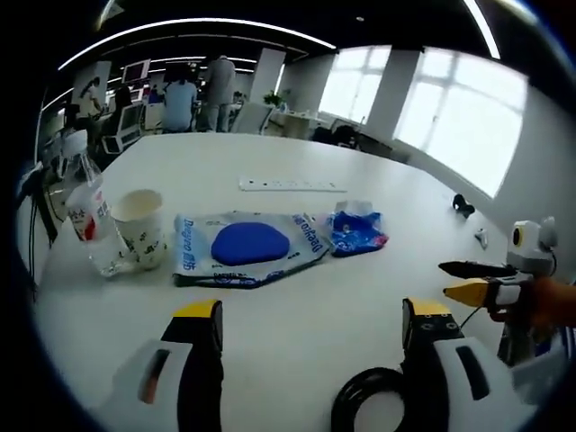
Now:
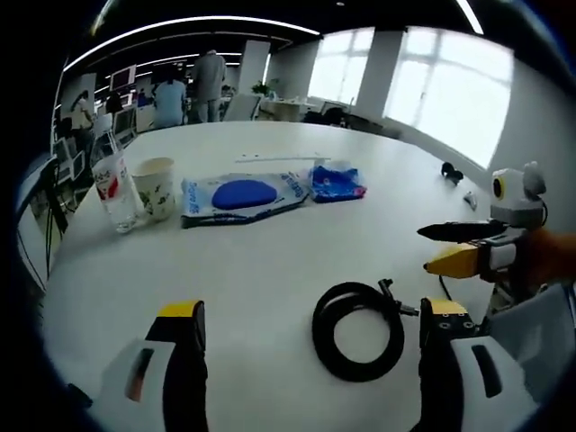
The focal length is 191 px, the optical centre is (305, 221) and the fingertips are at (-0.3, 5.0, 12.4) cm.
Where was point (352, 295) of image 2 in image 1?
[376, 378]
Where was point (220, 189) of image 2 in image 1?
[222, 234]
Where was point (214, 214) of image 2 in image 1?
[214, 274]
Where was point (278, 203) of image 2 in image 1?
[292, 261]
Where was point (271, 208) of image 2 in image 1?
[284, 268]
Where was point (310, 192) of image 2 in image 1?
[329, 246]
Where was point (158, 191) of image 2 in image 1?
[144, 239]
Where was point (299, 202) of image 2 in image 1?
[316, 259]
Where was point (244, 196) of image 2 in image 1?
[251, 247]
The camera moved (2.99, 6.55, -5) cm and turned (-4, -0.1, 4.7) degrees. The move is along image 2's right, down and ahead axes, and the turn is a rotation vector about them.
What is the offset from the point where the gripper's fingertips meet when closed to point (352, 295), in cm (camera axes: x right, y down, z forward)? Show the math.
In image 1: (376, 378)
Lens distortion: too large to triangulate
Depth ~ 19.7 cm
Right of the camera ~ 5.2 cm
Down from the camera ~ 8.2 cm
From the fingertips = (right, down, depth) - fingertips = (5.2, 8.2, 19.7) - (-0.3, 5.0, 12.4) = (5.5, 3.2, 7.3) cm
Would the fingertips close on that exact spot? no
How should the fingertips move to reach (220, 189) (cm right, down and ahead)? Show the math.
In image 1: (222, 234)
Lens distortion: too large to triangulate
Depth ~ 30.2 cm
Right of the camera ~ -14.5 cm
Down from the camera ~ -5.5 cm
From the fingertips = (right, down, depth) - fingertips = (-14.5, -5.5, 30.2) - (-0.3, 5.0, 12.4) = (-14.2, -10.5, 17.8) cm
Would the fingertips close on that exact spot? no
